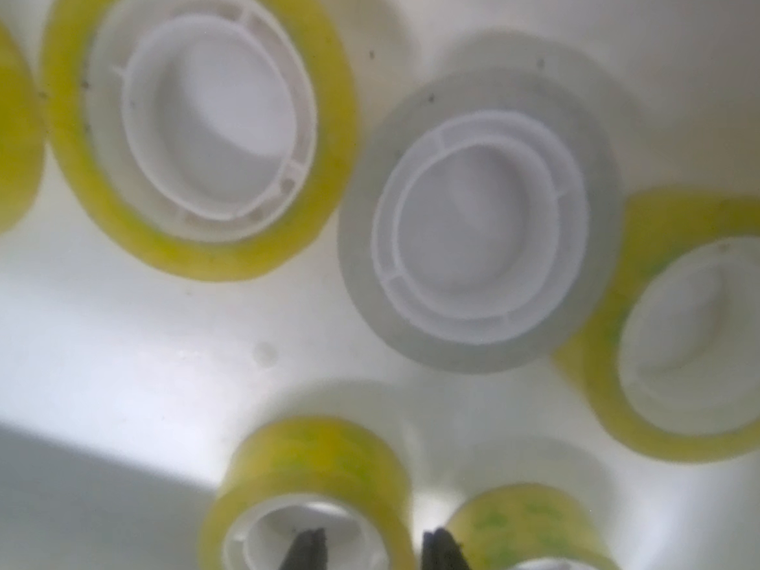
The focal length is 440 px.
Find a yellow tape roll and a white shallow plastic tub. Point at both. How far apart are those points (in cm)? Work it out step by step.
Yellow tape roll: pixel (314, 473), depth ≈ 8.9 cm
White shallow plastic tub: pixel (16, 394), depth ≈ 10.2 cm
Gap across the image ≈ 7.3 cm
Depth gap = 10.2 − 8.9 = 1.3 cm
Distance = √(gap across the image² + depth gap²) = √(7.3² + 1.3²) = 7.4 cm
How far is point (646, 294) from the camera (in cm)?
7.4
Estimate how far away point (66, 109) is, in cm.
6.6
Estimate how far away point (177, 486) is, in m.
0.110
